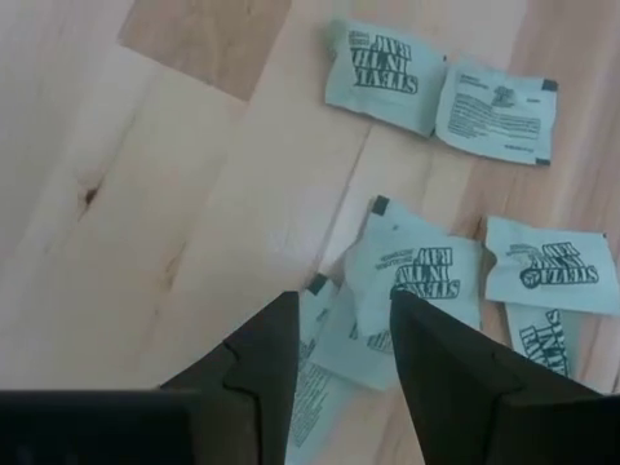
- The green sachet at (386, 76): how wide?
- roughly 41 millimeters
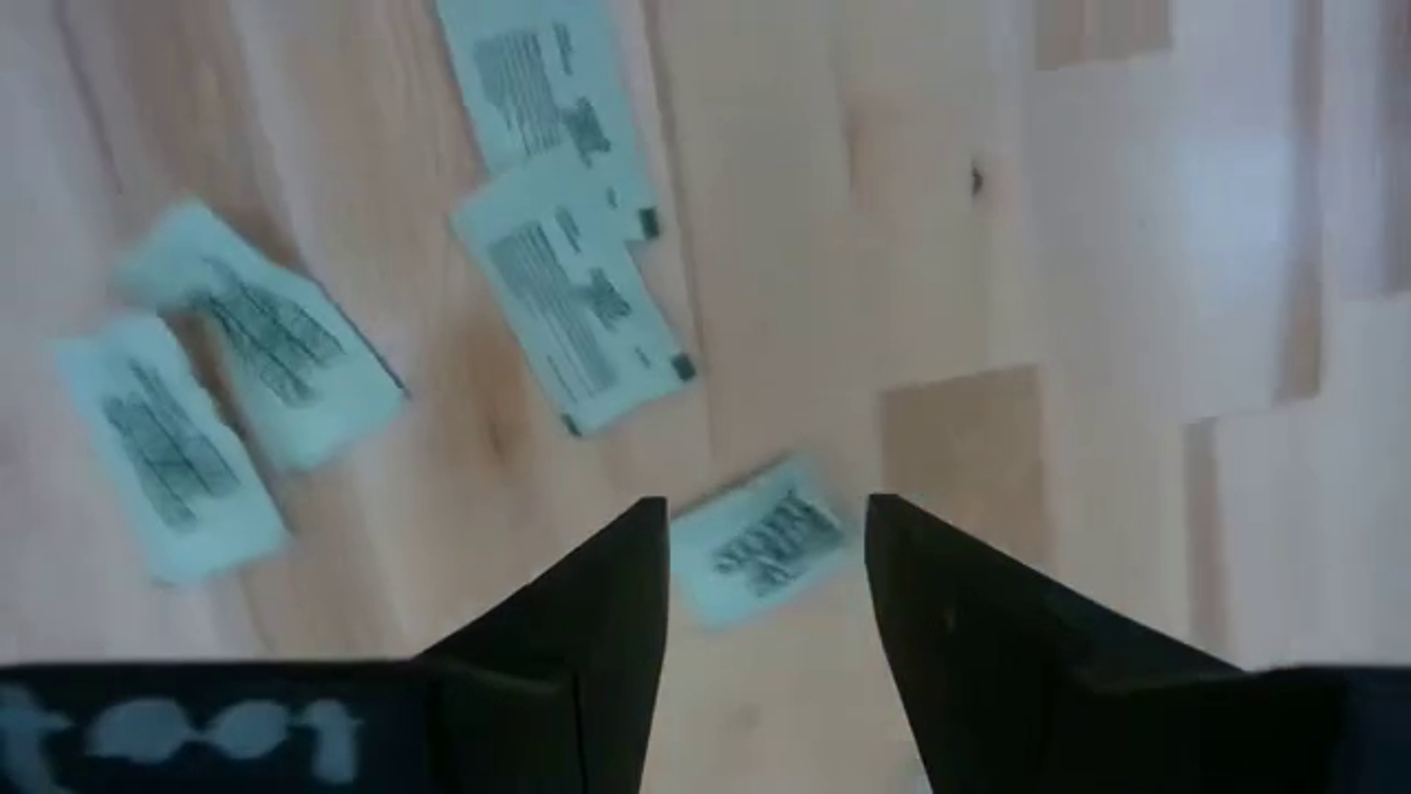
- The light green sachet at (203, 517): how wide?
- roughly 29 millimeters
